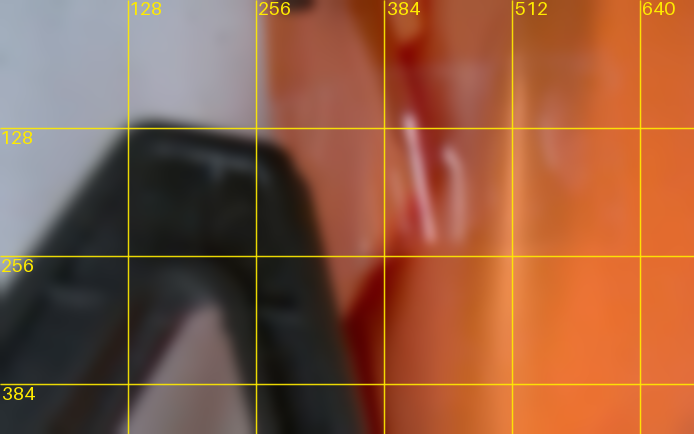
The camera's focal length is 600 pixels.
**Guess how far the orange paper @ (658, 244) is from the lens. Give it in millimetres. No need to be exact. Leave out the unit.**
84

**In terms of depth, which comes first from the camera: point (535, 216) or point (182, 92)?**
point (535, 216)

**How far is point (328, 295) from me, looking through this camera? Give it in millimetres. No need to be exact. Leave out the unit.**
70

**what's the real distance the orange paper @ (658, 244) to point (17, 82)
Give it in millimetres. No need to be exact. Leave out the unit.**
104

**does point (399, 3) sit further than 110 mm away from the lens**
Nope

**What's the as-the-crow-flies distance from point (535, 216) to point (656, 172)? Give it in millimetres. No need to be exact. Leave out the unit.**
24

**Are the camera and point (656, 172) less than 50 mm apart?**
Nope

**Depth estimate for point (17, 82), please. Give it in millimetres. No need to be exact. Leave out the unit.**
120

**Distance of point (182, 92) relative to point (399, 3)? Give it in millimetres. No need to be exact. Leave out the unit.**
66

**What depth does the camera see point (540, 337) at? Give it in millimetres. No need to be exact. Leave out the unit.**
74

